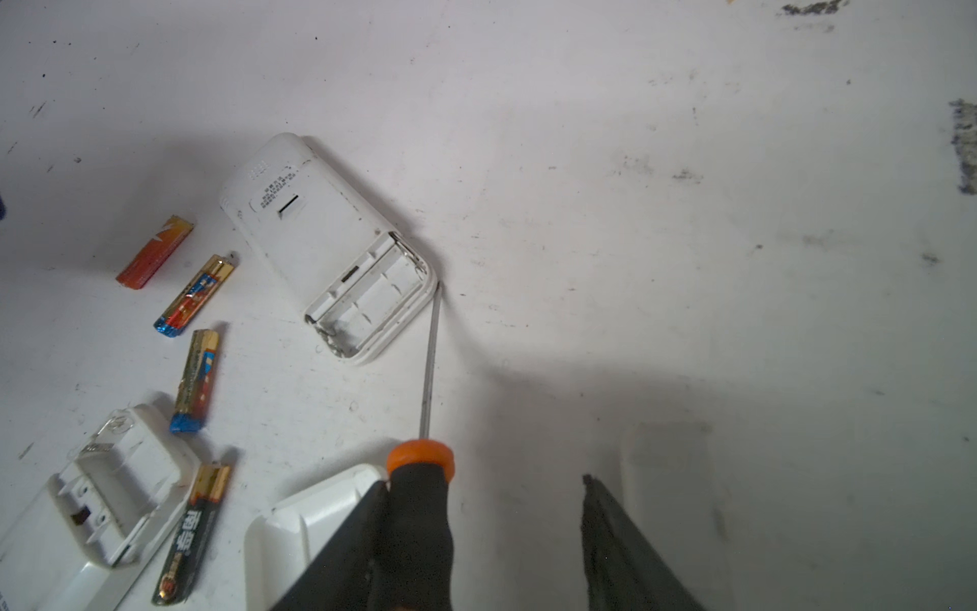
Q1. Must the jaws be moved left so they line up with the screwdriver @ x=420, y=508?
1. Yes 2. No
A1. 1

